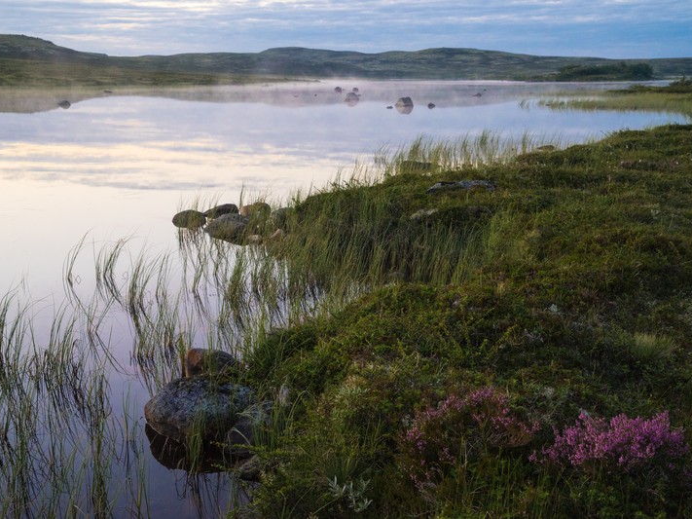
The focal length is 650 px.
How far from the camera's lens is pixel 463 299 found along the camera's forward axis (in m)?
6.48

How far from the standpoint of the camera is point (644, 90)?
55.1 m

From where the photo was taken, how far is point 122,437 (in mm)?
5903

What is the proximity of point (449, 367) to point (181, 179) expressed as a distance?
15010 mm

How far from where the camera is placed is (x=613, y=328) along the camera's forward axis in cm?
651

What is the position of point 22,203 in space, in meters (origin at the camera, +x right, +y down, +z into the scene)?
(-7.58, -1.30, 15.33)

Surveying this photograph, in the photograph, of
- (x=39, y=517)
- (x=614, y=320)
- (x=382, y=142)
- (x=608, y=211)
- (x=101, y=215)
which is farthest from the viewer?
(x=382, y=142)

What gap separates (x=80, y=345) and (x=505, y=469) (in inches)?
217

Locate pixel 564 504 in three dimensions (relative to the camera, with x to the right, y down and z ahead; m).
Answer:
(1.29, 1.44, 3.79)

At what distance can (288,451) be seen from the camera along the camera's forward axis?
4.56 meters

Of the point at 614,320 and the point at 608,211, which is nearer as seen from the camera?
the point at 614,320

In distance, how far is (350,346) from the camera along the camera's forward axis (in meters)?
6.11

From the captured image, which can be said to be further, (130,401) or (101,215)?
(101,215)

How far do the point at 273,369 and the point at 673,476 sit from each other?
3.76 meters

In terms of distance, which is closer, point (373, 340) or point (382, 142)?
point (373, 340)

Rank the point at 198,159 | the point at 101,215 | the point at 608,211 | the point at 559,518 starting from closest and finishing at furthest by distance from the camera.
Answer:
the point at 559,518 < the point at 608,211 < the point at 101,215 < the point at 198,159

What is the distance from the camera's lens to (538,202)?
11.9 meters

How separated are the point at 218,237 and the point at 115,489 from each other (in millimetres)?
8283

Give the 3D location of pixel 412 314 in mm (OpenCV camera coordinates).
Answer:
(672, 553, 6559)

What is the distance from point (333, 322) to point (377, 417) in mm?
2238

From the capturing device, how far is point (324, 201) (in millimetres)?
13300

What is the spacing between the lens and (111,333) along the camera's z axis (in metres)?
8.17

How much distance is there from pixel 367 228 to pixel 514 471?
7853mm
